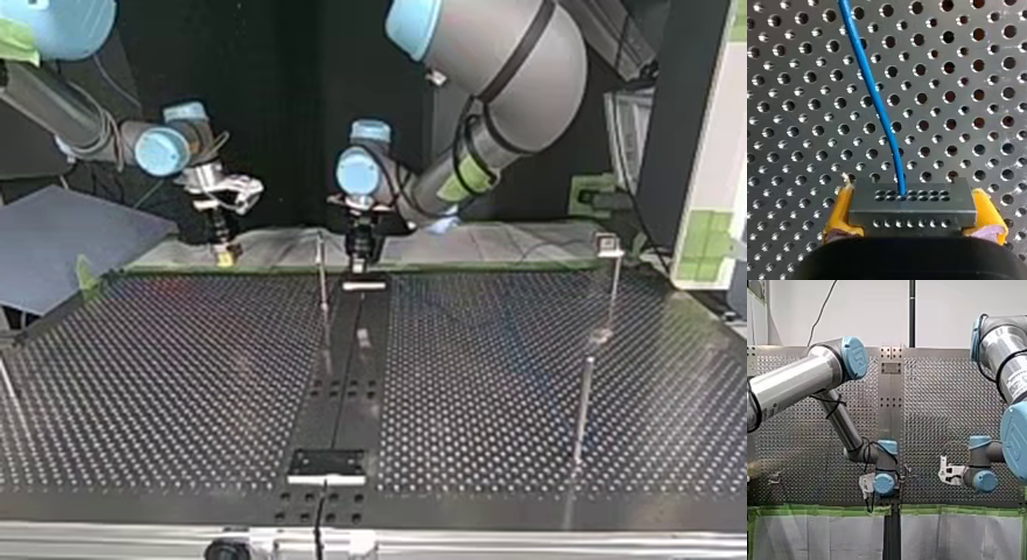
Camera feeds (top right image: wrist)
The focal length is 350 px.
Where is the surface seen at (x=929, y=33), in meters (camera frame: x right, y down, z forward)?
(0.029, -0.072, 0.239)

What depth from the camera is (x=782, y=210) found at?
11.65 inches

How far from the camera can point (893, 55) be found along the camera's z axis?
9.72 inches

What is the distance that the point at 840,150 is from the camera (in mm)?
273

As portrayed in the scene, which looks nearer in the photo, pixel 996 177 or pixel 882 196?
pixel 882 196

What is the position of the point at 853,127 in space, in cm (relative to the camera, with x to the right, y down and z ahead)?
(-2.5, -0.9, 26.6)

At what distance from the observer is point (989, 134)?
25.0 cm

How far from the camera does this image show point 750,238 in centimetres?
30.9

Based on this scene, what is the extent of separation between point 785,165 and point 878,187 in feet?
0.584

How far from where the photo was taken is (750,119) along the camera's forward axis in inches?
10.99

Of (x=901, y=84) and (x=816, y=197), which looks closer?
(x=901, y=84)

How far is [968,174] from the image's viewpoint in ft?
0.854

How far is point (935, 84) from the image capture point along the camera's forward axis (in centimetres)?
25.1

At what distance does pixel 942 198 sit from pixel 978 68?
152mm

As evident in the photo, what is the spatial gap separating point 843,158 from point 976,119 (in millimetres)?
105

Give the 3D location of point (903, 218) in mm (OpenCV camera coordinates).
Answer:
(5, 25, 111)

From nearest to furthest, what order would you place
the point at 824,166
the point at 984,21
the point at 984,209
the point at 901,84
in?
1. the point at 984,209
2. the point at 984,21
3. the point at 901,84
4. the point at 824,166

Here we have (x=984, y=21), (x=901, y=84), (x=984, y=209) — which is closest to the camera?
(x=984, y=209)

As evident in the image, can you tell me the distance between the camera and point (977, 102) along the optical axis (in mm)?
245

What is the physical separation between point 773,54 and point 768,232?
148 millimetres

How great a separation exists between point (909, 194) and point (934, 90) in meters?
0.141

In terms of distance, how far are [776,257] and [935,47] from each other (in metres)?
0.221

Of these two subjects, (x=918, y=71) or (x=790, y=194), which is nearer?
(x=918, y=71)
